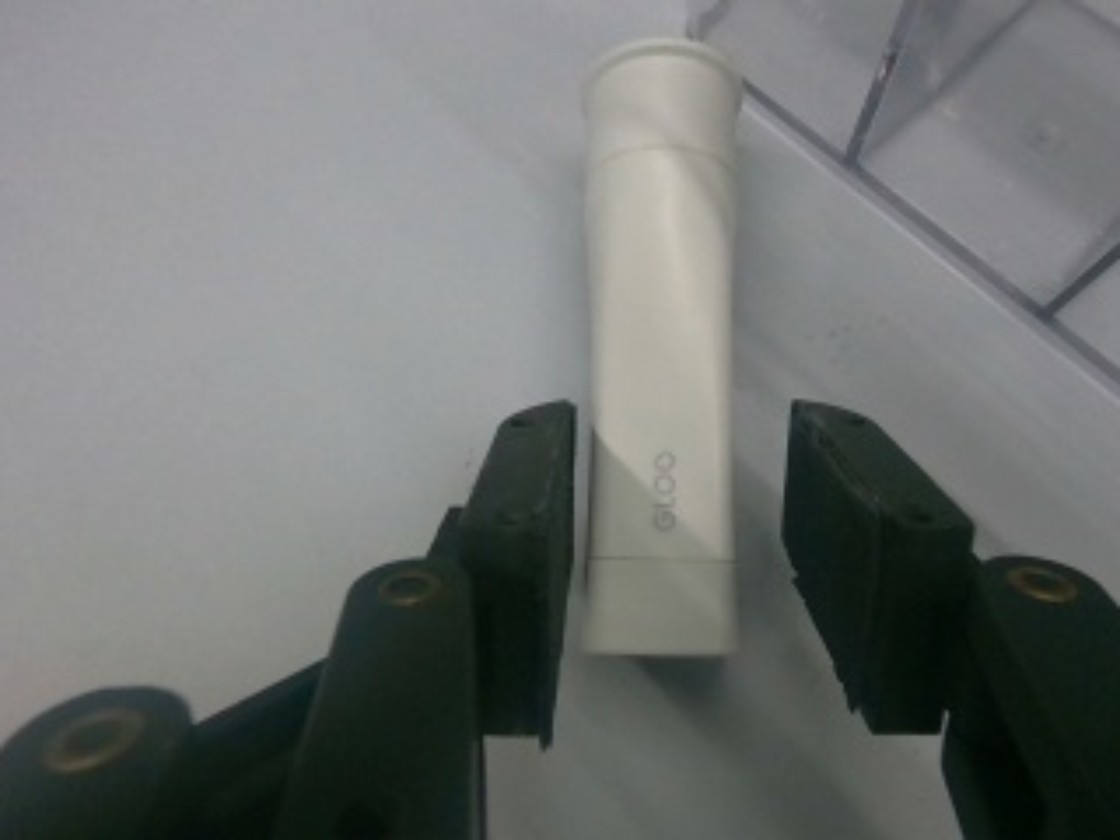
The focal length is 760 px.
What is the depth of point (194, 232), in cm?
13.7
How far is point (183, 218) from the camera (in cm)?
13.8
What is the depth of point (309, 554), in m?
0.120
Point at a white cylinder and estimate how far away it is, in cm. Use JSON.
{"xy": [663, 82], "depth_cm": 11.2}
